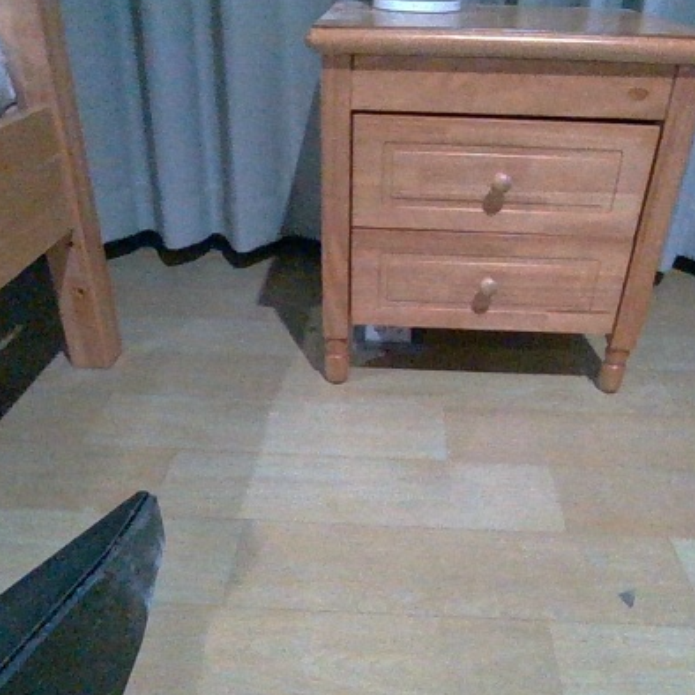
For the drawer at 452,173 to be kept by the crop, which half of the frame should be trimmed off, left or right? Left.
Should a centred tool travel away from or towards the right side of the frame to grab the drawer at 452,173? Towards.
